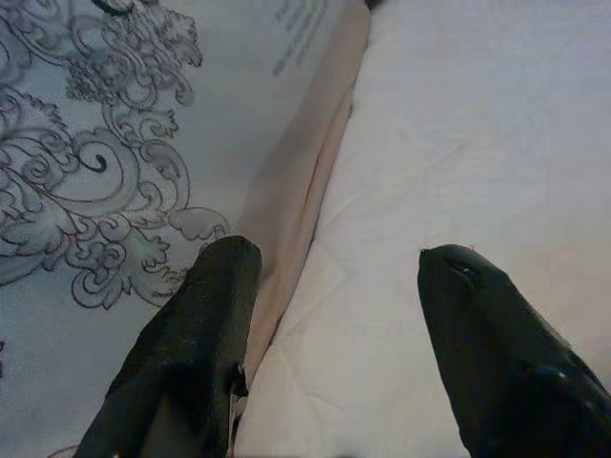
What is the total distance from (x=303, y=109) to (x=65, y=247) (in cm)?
37.9

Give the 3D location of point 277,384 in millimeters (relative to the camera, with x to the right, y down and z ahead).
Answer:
(-26, 132, 332)

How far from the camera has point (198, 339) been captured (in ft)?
0.205

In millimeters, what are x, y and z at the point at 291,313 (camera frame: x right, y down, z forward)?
(-16, 82, 380)

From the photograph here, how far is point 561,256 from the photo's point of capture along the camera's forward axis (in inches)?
12.39

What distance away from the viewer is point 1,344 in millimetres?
207

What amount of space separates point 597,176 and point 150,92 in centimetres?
41.0

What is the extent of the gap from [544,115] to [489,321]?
0.477m

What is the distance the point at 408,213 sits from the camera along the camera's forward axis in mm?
411

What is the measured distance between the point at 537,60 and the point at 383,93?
0.223m

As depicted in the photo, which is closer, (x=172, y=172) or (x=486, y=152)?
(x=172, y=172)

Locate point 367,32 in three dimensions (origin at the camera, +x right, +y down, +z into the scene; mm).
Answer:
(129, -429, 835)

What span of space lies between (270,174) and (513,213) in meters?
0.257

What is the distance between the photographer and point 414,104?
571 mm

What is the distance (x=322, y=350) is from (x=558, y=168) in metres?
0.293

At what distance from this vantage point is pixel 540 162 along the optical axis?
1.303ft

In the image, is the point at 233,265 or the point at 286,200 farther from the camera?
the point at 286,200

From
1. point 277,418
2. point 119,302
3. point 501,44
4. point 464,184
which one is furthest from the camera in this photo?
point 501,44

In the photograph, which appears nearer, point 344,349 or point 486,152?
point 344,349

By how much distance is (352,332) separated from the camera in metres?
0.333

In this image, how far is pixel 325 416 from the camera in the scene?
292 millimetres

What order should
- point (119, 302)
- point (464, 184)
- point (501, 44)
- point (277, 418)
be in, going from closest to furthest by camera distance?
point (119, 302) → point (277, 418) → point (464, 184) → point (501, 44)

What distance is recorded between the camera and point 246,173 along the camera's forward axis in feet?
1.351
